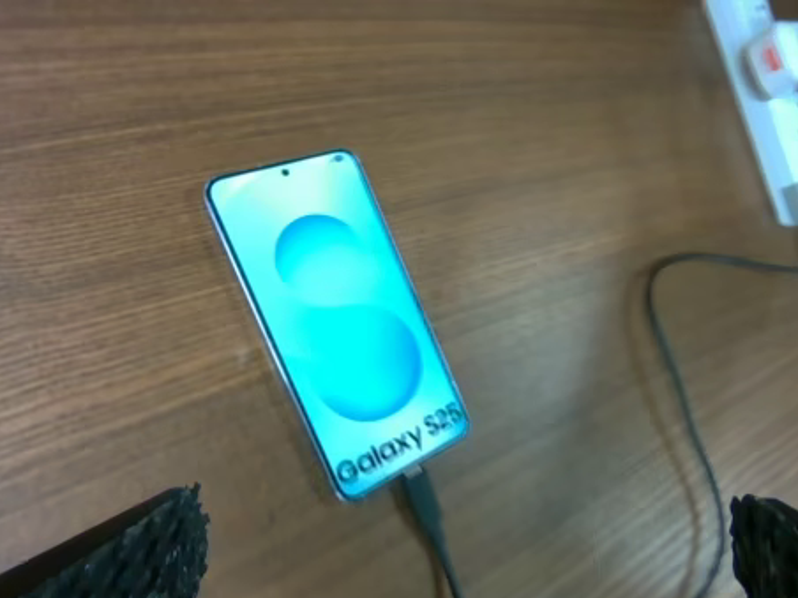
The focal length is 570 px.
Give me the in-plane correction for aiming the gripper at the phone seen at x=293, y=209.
Roughly 80 millimeters left and 7 millimeters up.

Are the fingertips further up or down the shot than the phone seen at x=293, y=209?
The fingertips are further down in the shot.

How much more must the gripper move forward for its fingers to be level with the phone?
I'd say 170 millimeters.

